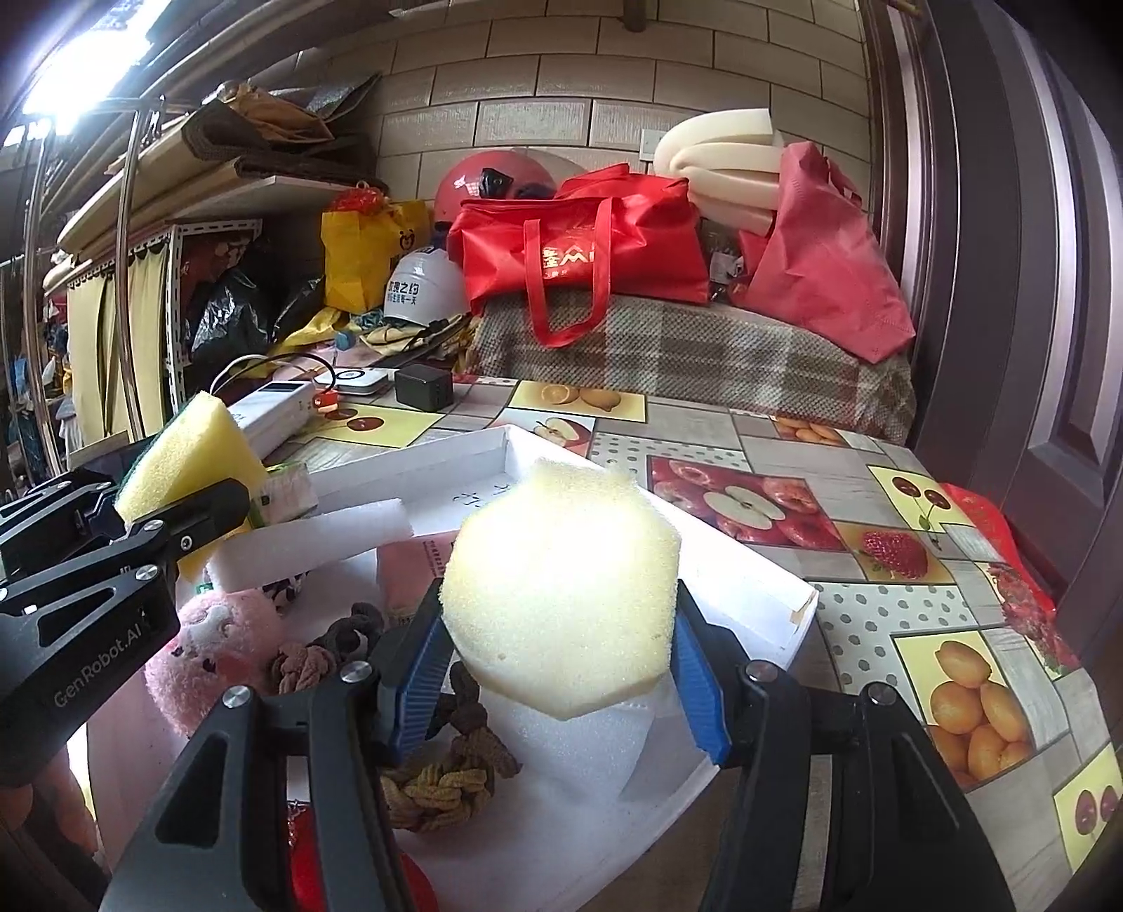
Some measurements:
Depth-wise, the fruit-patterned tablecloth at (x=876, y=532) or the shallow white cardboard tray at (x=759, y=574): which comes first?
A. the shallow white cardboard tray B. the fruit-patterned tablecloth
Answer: A. the shallow white cardboard tray
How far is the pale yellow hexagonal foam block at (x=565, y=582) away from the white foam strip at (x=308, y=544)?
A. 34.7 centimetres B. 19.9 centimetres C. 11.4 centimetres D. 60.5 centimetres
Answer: C. 11.4 centimetres
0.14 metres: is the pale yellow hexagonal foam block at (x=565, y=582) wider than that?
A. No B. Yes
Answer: A. No
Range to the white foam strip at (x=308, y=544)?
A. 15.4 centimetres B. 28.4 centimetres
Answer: A. 15.4 centimetres
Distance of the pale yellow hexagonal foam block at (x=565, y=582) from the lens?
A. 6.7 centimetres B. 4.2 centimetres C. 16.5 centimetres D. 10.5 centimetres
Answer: D. 10.5 centimetres
